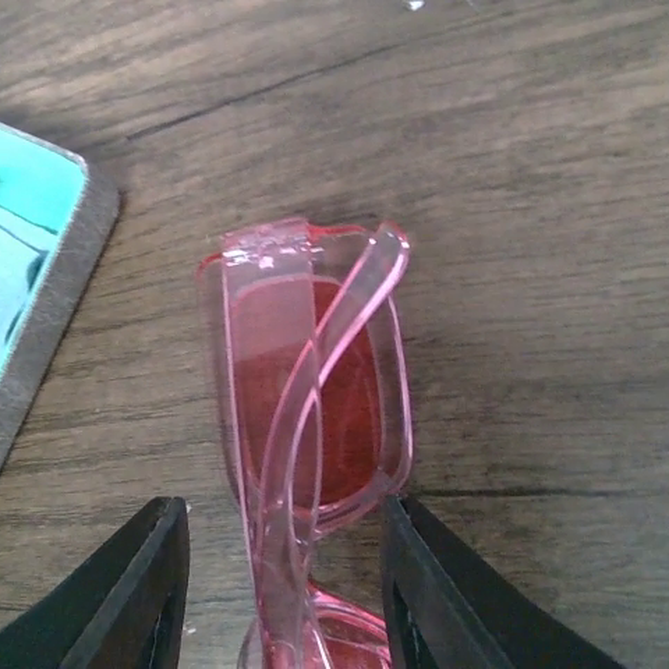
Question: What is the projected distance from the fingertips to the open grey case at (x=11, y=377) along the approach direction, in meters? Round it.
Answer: 0.05

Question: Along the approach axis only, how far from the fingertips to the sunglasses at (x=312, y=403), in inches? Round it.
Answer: 1

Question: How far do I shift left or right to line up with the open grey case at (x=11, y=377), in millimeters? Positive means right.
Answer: -69

